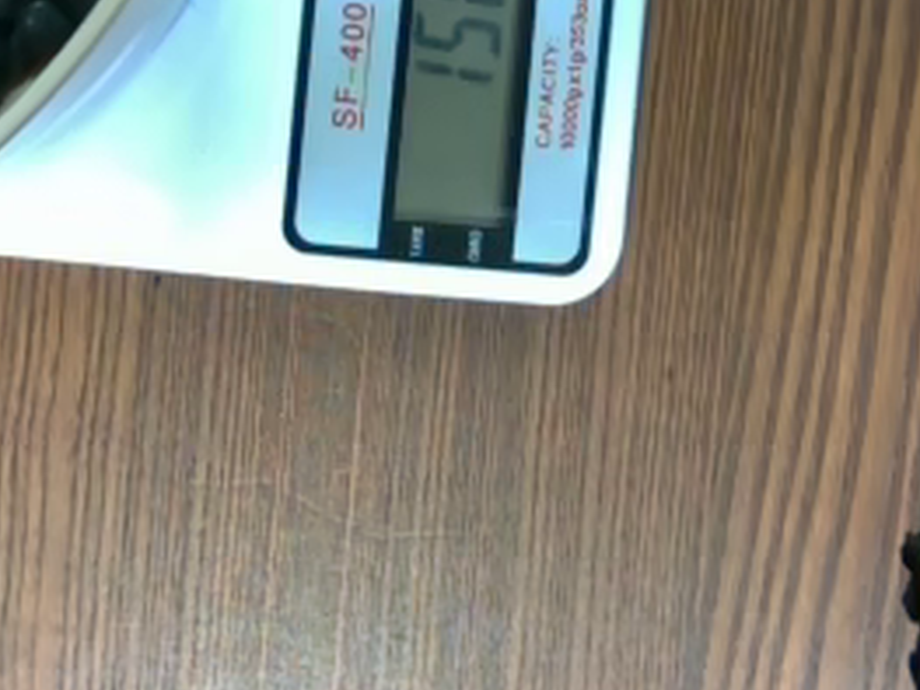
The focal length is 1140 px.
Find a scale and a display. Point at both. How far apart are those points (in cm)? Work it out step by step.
Scale: at (362, 131), depth ≈ 20.2 cm
Display: at (456, 131), depth ≈ 20.4 cm
Offset across the image ≈ 1.7 cm
Depth offset = 20.4 − 20.2 = 0.2 cm
Total distance = √(offset across the image² + depth offset²) = √(1.7² + 0.2²) = 1.7 cm
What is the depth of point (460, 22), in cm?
20.3
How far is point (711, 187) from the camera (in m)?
0.220
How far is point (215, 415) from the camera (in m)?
0.223
